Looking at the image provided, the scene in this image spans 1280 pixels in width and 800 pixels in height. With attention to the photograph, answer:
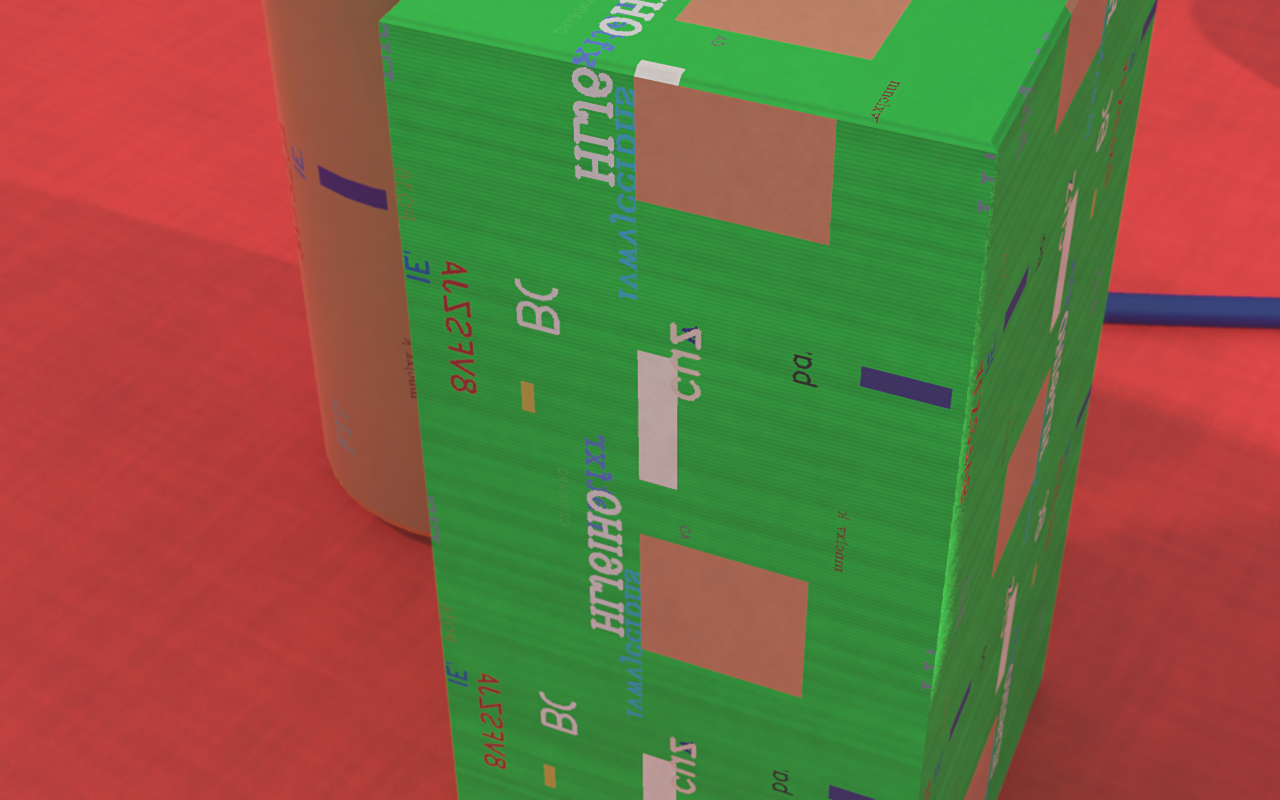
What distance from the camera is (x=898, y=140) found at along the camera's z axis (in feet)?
0.612

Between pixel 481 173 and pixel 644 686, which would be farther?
pixel 644 686

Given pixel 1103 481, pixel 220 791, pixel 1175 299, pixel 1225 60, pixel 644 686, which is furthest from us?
pixel 1225 60

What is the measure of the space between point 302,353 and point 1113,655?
17.4cm

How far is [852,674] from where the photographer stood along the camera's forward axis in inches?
9.14

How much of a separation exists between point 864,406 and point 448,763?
15.0cm

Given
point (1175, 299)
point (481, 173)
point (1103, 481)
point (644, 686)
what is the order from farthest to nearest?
point (1175, 299)
point (1103, 481)
point (644, 686)
point (481, 173)

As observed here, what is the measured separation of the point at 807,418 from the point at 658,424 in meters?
0.018

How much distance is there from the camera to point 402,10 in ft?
0.665

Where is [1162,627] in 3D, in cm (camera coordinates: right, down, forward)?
(9.1, 4.0, 35.6)

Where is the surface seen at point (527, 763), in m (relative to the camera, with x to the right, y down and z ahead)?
(-0.015, 0.048, 0.268)

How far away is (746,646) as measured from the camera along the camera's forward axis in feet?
0.776

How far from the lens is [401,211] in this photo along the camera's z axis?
0.712ft

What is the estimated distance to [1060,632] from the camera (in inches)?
13.99

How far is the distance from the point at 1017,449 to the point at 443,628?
75mm

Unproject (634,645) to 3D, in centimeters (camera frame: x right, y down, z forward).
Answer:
(-0.1, 3.0, 24.5)

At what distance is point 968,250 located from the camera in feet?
0.626

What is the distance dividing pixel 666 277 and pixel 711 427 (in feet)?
0.063

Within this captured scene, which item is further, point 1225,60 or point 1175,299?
point 1225,60

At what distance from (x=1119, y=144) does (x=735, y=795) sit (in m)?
0.097

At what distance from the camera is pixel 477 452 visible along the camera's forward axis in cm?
23.5

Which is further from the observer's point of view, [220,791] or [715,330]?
[220,791]

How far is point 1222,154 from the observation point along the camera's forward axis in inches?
18.59
